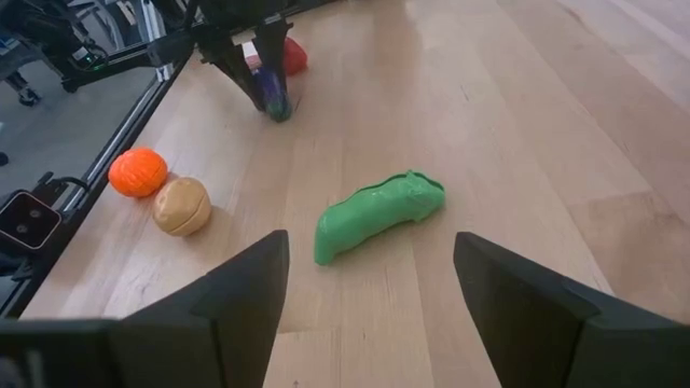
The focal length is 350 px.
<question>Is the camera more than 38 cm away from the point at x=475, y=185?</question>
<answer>nope</answer>
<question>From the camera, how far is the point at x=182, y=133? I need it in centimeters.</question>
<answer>42.7 cm</answer>
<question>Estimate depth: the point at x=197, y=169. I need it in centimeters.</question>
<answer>36.3 cm</answer>
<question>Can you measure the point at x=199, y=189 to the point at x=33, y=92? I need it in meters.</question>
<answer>4.413 m</answer>
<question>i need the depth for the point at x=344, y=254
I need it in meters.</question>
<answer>0.234 m</answer>
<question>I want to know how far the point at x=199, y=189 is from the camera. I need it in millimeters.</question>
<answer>291 mm</answer>
